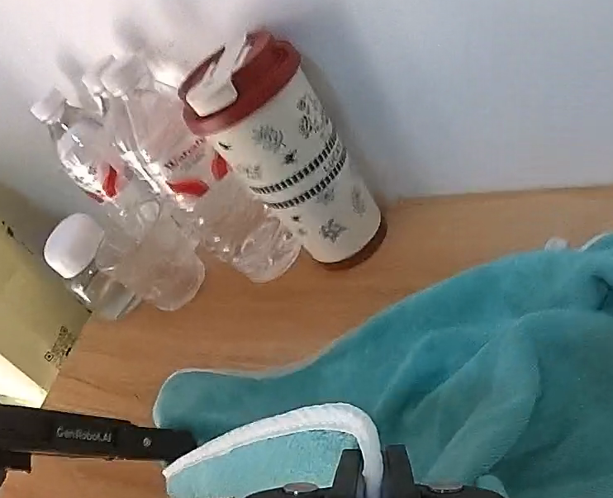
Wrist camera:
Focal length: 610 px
Input: Which is more close to camera, the point at (198, 16) or the point at (291, 293)?
Output: the point at (198, 16)
Input: what depth is the point at (195, 324) at
Answer in inches.
Output: 21.5 in
Input: please estimate depth for the point at (120, 181)
Answer in inches.
Output: 21.8 in
Input: how far is it the point at (291, 293) to the point at (363, 274)
Answer in inches.
Output: 2.6 in
